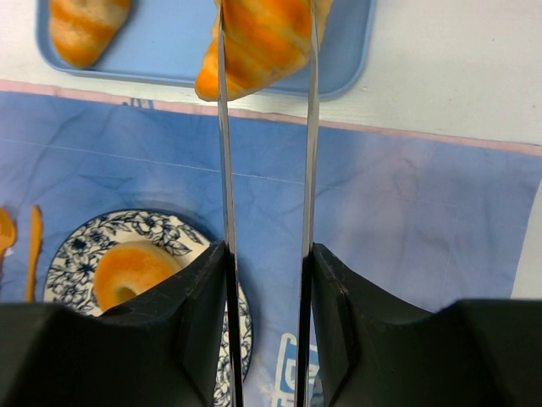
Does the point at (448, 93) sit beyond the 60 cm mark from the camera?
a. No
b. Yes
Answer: a.
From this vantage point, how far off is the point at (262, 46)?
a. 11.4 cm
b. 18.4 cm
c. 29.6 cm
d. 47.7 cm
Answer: b.
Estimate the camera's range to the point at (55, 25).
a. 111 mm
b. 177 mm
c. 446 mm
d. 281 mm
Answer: d.
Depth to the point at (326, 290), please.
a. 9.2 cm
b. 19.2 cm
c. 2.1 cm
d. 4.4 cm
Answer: a.
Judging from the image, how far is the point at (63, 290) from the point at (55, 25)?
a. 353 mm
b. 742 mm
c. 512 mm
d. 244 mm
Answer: d.
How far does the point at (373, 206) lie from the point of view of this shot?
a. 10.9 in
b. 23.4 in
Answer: a.
